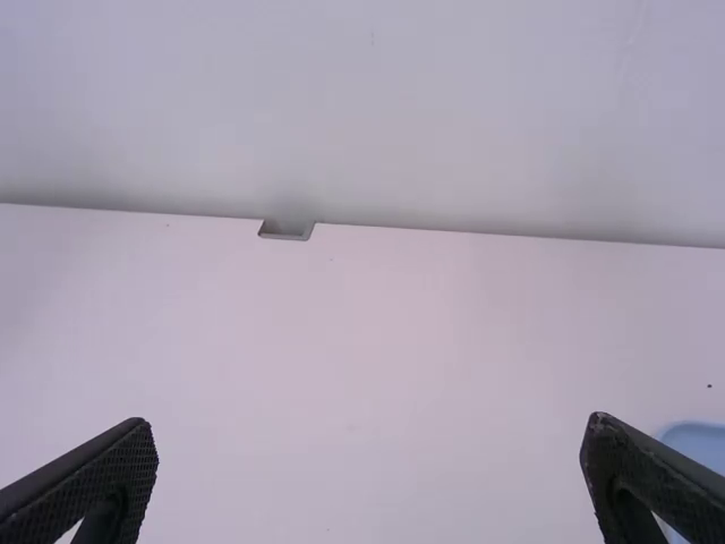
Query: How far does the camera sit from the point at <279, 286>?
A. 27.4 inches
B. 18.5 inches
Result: B
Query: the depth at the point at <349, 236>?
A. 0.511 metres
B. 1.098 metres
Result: A
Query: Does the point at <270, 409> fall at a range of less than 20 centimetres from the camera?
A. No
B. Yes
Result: A
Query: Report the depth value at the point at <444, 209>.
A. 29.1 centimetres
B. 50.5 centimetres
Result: B
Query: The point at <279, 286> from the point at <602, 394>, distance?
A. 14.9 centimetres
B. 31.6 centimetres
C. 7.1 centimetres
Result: B
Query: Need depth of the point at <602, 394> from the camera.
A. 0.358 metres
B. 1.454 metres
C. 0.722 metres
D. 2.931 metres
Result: A
